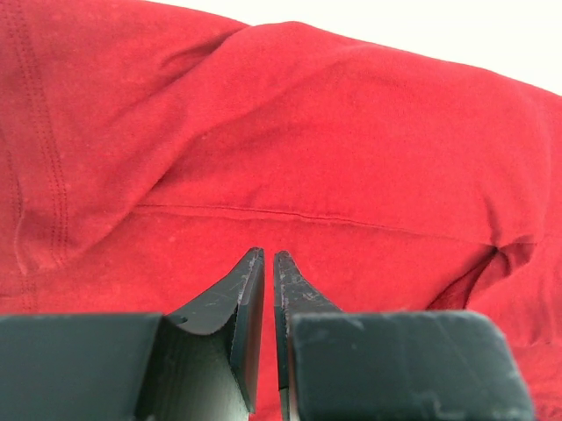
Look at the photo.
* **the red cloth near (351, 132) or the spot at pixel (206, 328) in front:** the spot at pixel (206, 328)
